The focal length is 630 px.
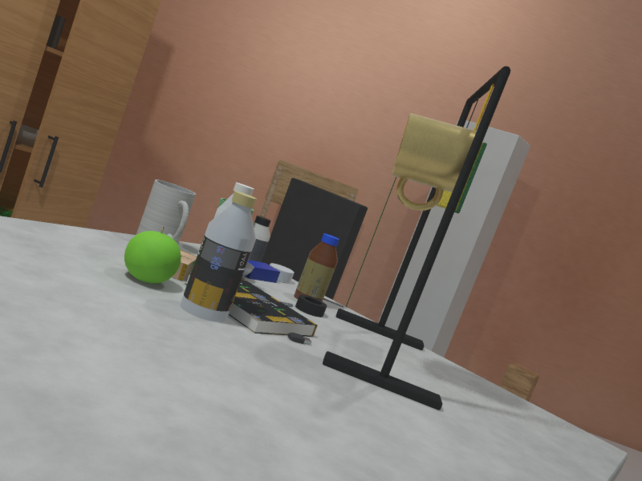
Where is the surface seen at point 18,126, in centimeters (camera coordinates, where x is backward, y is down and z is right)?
(-187.7, -33.9, -89.9)

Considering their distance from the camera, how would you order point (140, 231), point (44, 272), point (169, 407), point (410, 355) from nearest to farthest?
1. point (169, 407)
2. point (44, 272)
3. point (410, 355)
4. point (140, 231)

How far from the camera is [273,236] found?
2.47 m

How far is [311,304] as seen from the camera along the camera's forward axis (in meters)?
1.04

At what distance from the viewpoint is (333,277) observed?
2310 mm

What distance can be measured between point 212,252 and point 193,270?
4.0 cm

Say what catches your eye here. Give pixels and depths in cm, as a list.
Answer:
- bottle (221,261): 80.1 cm
- block (263,272): 116.1 cm
- plug (298,338): 86.0 cm

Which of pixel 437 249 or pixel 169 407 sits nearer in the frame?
pixel 169 407

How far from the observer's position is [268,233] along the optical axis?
124.5 cm

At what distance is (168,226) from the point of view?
110.3 centimetres

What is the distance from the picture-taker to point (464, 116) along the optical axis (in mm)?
1056

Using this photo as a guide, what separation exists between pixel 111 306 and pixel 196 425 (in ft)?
0.85

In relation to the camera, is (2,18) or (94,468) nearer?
(94,468)

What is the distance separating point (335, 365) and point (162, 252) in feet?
0.91

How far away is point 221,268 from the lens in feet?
2.63

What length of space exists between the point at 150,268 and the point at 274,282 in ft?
1.22

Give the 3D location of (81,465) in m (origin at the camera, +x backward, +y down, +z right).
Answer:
(-0.412, 0.147, -0.156)

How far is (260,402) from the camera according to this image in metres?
0.62
